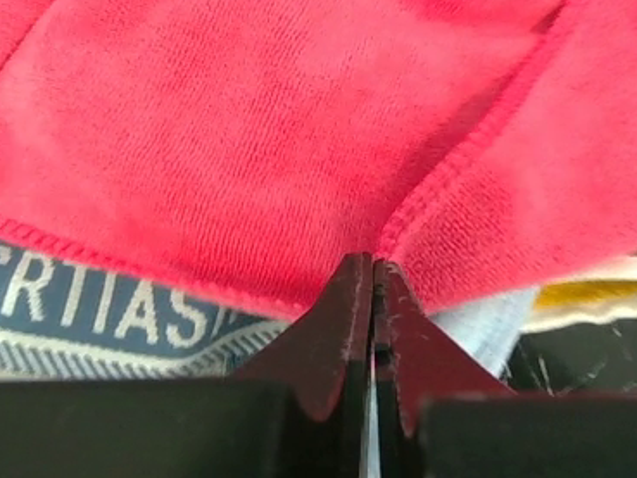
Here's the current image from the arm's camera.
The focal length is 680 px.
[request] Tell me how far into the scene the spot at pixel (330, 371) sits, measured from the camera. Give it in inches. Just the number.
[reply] 3.3
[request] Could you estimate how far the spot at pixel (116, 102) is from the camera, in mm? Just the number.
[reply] 169
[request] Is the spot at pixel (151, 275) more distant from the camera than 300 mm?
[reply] no
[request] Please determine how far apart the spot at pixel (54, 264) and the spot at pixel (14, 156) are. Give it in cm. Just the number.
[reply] 2.9
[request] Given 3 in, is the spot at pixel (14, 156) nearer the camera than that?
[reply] no
